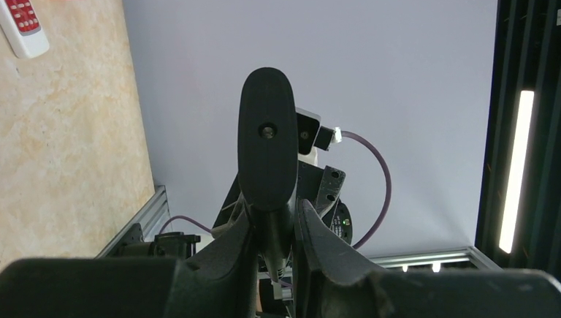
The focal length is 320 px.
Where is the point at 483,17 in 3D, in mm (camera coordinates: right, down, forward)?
(529, -369, 821)

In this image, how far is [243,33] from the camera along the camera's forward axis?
2.623 feet

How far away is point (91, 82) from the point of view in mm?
560

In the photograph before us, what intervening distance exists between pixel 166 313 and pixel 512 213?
2770mm

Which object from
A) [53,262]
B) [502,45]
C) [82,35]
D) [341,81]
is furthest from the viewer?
[502,45]

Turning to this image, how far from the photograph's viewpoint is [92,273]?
3.3 centimetres

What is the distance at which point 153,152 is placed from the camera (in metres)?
0.865

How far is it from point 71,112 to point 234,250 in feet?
1.722

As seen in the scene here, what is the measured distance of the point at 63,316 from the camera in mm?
30

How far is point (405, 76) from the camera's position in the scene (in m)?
0.849

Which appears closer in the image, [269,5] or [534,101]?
[269,5]

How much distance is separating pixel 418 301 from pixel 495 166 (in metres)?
2.866

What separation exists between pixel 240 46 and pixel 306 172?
59.3 cm

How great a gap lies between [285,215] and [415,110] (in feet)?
2.897

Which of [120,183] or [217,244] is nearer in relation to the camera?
[217,244]

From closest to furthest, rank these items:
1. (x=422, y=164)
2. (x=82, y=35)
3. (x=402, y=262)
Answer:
(x=82, y=35) → (x=422, y=164) → (x=402, y=262)

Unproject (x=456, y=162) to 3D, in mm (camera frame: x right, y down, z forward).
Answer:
(516, 11, 922)

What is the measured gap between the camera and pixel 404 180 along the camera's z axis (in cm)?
92.7

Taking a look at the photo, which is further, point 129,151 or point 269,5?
point 269,5

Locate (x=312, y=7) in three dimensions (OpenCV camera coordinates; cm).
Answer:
(8.0, -37.8, 79.3)

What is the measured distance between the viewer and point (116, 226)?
61.0 centimetres

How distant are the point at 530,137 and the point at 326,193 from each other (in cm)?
236.5

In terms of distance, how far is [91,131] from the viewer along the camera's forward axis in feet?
1.793
